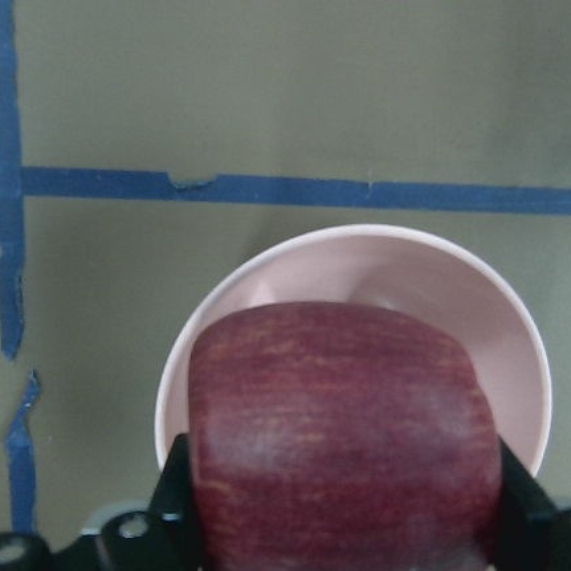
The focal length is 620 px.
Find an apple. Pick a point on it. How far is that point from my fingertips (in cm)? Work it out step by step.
Where the fingertips would meet: at (337, 466), depth: about 15.9 cm
Apple: at (345, 447), depth: about 11.9 cm
Forward = object depth - fingertip depth = 11.9 - 15.9 = -4.0 cm
Right of the fingertips: about -0.1 cm
Down from the fingertips: about -1.3 cm
Total distance = sqrt(forward^2 + right^2 + down^2) = sqrt((-4.0)^2 + (-0.1)^2 + (-1.3)^2) = 4.2 cm
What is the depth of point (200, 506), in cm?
12.1
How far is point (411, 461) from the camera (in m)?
0.120
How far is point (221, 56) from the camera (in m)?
0.209
